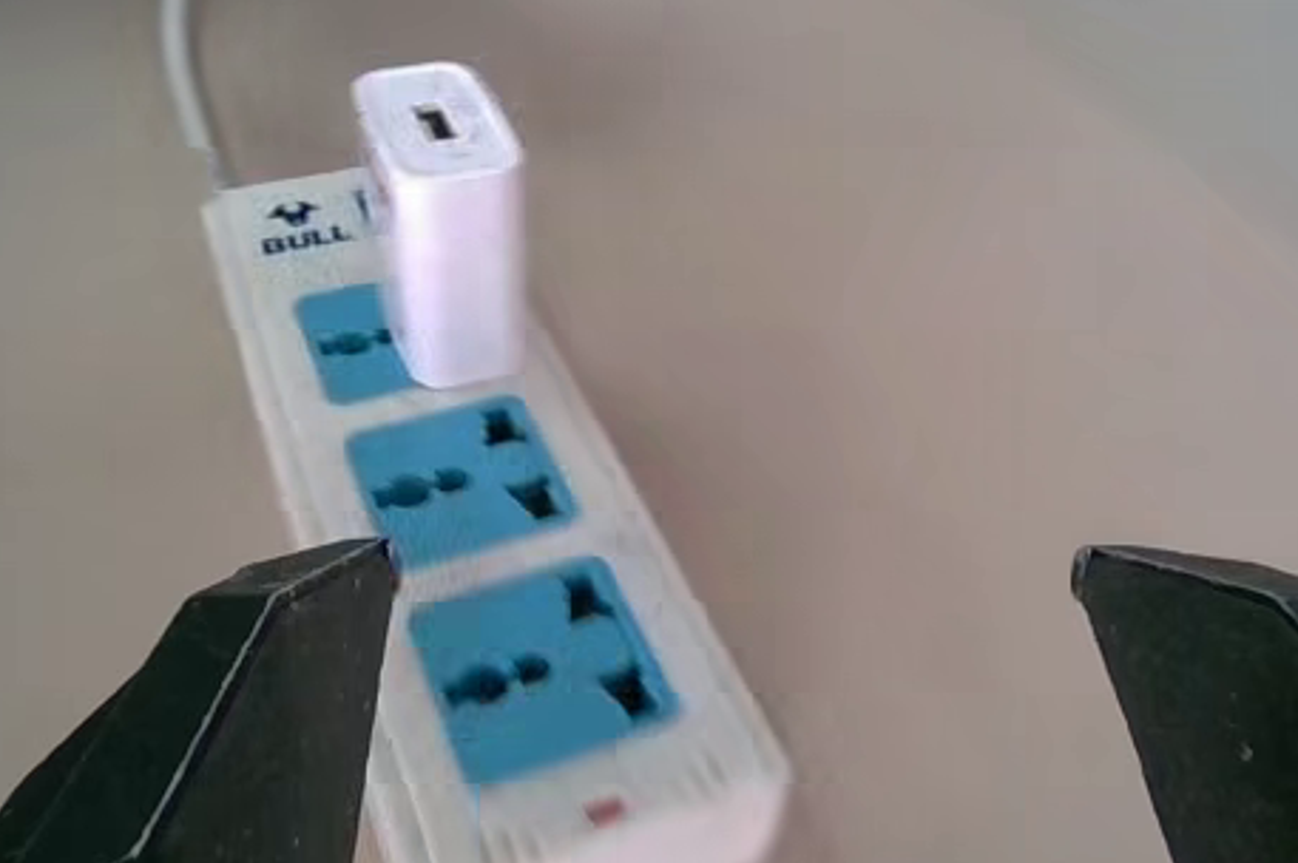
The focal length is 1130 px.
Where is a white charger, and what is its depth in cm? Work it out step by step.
Location: (444, 151)
Edges: (430, 63), (466, 382)
Size in the image = sqrt((466 - 430)^2 + (382 - 63)^2) = 321 px
True size: about 6.0 cm
Distance = focal length * true size / size in the image = 1130 * 6.0 / 321 = 21.1 cm
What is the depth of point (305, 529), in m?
0.193
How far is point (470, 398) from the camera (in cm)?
21.8
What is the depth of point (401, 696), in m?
0.173
